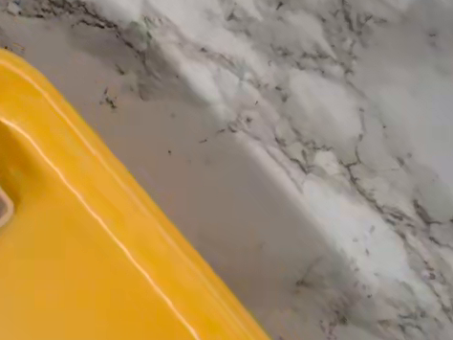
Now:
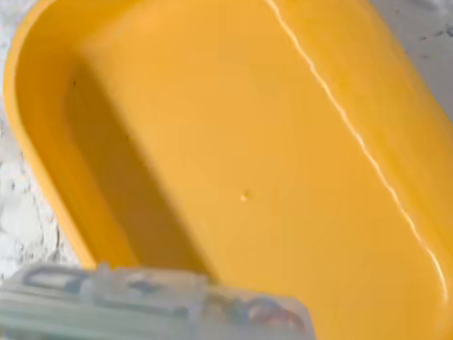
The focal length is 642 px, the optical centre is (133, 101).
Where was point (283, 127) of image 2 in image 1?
[62, 278]
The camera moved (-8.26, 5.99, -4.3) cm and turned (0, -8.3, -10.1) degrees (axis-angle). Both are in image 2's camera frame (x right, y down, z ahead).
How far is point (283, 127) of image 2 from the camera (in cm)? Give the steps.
Same point in image 1: (62, 278)
Lens distortion: small, but non-square pixels can throw off triangulation
Depth ≈ 34.2 cm
